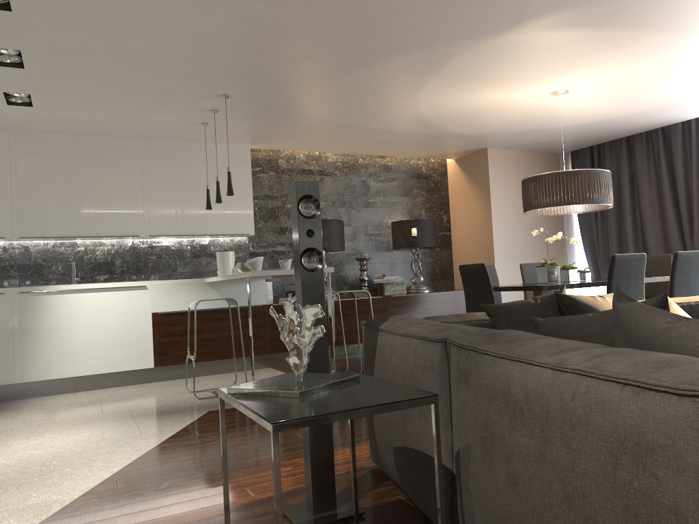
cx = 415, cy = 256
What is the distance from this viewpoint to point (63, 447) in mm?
3539

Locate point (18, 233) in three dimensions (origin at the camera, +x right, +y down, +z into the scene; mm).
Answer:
(-3760, -212, 5691)

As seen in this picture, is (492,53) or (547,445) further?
(492,53)

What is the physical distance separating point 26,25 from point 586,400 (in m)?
3.90

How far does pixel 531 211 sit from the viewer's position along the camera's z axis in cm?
550

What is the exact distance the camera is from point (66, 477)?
294 cm

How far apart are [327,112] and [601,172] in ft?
8.51

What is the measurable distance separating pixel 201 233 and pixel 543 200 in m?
3.68

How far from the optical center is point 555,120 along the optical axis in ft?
21.4

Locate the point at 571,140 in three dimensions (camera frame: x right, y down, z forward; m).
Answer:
(1.97, -1.46, 7.58)

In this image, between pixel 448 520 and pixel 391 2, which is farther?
pixel 391 2

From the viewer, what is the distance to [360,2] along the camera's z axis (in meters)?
3.50

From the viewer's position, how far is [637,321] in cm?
150

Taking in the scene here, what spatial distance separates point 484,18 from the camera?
3.83 metres

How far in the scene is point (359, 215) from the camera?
25.7 ft

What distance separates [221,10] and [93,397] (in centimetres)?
359

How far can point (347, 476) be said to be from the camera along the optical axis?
107 inches

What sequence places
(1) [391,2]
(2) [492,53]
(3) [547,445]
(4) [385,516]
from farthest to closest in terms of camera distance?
(2) [492,53]
(1) [391,2]
(4) [385,516]
(3) [547,445]

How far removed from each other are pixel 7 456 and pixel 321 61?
3.19 metres

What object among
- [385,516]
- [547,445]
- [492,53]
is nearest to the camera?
[547,445]

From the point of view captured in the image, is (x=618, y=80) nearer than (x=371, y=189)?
Yes

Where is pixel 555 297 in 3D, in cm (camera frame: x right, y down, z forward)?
(67, 20, 287)

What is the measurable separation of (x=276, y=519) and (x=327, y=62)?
3678 mm
